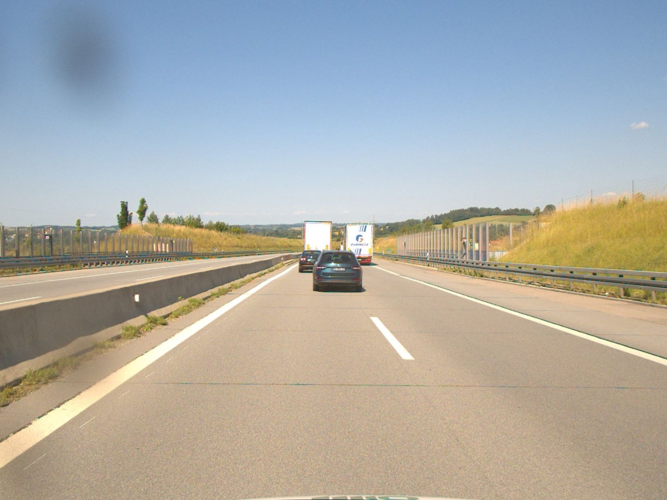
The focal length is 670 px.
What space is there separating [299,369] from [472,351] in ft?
10.1

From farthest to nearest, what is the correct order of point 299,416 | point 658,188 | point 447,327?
1. point 658,188
2. point 447,327
3. point 299,416

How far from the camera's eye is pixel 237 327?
1291cm

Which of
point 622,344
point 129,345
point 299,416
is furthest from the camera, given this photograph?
point 622,344

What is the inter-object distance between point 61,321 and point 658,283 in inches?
681

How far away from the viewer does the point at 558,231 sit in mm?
39940

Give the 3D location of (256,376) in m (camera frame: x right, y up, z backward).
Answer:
(-0.93, -1.45, -8.09)

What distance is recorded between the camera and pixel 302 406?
259 inches

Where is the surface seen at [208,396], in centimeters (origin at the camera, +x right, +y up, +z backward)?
(-130, -144, -699)

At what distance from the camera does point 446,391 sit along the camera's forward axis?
284 inches

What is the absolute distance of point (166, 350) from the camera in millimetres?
9994

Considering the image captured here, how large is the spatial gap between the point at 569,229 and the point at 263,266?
18.3 meters

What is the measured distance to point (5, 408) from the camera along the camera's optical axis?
6.31 meters

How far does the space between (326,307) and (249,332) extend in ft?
17.6

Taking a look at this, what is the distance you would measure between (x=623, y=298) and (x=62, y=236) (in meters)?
40.6

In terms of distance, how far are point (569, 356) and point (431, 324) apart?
423 cm

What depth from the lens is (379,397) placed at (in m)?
6.96

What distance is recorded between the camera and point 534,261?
3453 cm

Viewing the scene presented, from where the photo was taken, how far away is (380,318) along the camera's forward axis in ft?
48.6

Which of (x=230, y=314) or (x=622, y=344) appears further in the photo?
(x=230, y=314)

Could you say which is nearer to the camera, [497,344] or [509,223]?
[497,344]

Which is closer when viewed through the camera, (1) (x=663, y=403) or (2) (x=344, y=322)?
(1) (x=663, y=403)

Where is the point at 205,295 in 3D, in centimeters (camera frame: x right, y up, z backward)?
(-377, -126, -1973)
